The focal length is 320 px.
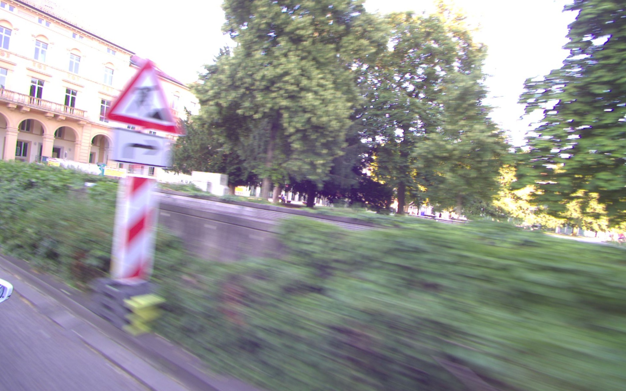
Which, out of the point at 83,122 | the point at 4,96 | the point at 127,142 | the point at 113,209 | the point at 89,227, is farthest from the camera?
the point at 83,122

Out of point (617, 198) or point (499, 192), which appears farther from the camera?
point (499, 192)

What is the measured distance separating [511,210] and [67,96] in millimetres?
78051

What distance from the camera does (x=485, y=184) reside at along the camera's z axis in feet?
48.9

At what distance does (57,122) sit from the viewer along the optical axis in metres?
37.7

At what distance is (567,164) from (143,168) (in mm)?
15522

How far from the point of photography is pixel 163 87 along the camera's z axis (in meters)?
3.34

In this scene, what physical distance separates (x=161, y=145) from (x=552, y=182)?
50.0 feet

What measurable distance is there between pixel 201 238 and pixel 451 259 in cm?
298

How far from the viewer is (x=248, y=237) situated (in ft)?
12.1

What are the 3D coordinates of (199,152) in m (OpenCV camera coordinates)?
(-8.96, -3.87, 24.96)

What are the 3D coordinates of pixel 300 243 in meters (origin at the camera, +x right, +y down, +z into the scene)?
(-0.14, 0.38, 3.23)

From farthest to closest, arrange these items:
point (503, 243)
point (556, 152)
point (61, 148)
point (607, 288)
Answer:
1. point (61, 148)
2. point (556, 152)
3. point (503, 243)
4. point (607, 288)

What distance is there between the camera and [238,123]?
16629 millimetres

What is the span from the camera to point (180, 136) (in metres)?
3.54

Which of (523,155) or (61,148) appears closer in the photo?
(523,155)

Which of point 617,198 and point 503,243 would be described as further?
point 617,198

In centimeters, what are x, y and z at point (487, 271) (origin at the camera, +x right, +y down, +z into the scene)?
(129, 48, 239)

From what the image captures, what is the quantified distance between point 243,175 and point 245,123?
388 inches

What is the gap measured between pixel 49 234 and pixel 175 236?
160 centimetres

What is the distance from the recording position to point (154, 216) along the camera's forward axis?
5184mm

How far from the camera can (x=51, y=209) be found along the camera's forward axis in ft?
15.1

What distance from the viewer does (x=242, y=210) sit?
8.82 metres
